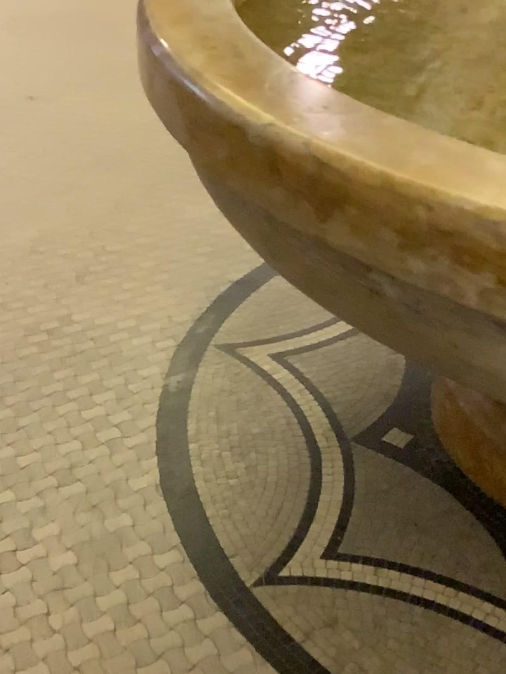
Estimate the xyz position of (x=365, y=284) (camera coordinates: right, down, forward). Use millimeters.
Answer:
(123, -57, 1098)

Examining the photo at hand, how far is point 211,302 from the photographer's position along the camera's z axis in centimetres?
230

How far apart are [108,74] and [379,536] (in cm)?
249

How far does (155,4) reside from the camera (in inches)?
56.5

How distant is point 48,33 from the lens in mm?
4041

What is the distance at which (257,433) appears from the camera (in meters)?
1.89

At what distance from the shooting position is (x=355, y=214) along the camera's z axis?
97 centimetres

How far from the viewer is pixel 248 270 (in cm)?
244

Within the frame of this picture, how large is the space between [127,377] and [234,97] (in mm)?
999

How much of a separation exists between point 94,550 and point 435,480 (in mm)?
629

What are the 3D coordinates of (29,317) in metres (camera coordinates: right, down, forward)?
(-0.51, -0.04, 2.23)

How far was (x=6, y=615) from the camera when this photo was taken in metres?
1.48

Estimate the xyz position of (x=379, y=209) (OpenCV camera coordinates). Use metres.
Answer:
(0.12, -0.12, 0.95)

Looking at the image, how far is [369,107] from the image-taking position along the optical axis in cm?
150

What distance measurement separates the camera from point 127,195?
2785 millimetres
